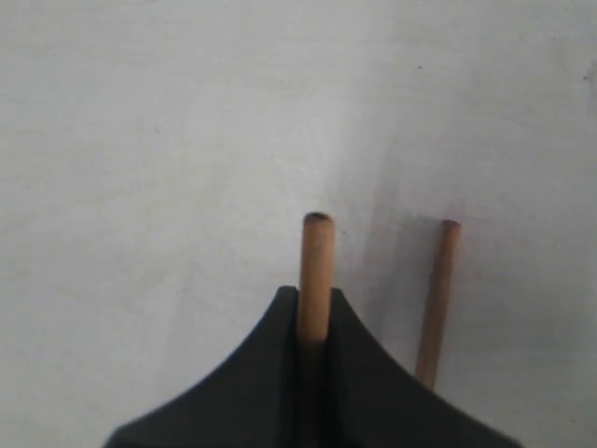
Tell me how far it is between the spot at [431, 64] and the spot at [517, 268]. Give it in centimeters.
approximately 6.8 centimetres
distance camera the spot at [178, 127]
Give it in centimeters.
approximately 16.0 centimetres
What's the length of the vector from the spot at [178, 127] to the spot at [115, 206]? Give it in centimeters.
approximately 3.6 centimetres
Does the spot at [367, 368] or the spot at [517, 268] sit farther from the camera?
the spot at [517, 268]
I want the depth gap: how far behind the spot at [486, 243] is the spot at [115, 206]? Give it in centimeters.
approximately 2.2 centimetres
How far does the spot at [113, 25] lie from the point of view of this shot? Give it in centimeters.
approximately 16.3 centimetres
